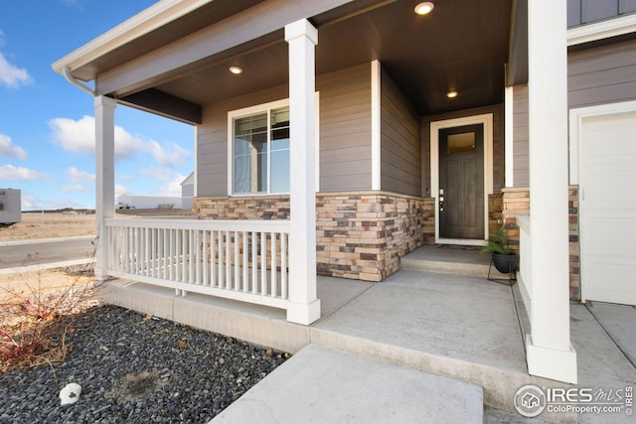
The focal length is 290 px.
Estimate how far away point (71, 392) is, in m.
1.96
